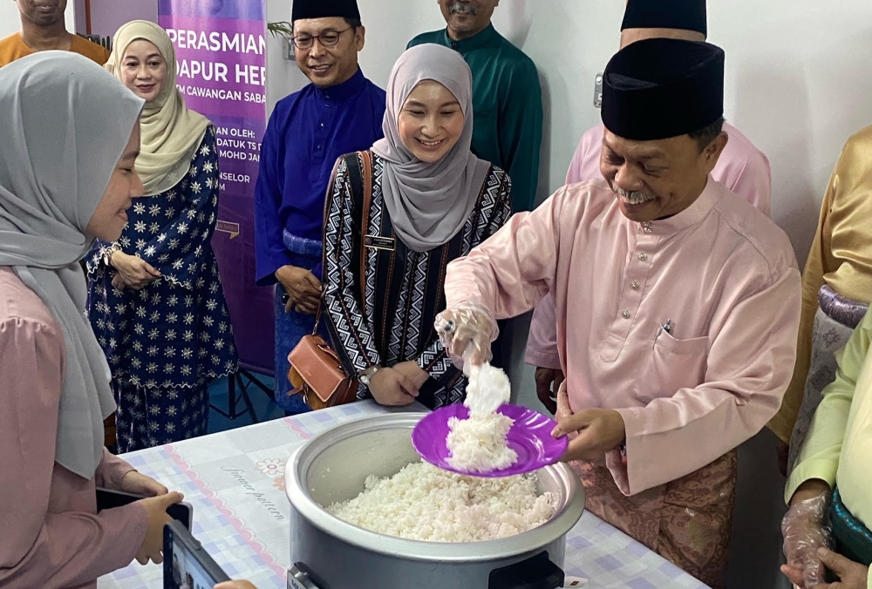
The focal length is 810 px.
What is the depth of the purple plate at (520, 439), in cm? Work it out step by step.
Opposite edges: (411, 439), (568, 442)
Actual span ≈ 24.4 cm
Span in the image = √((568 - 411)² + (442 - 439)²) = 157 px
Depth = focal length · actual span / span in the image = 810 · 24.4 / 157 = 125.9 cm
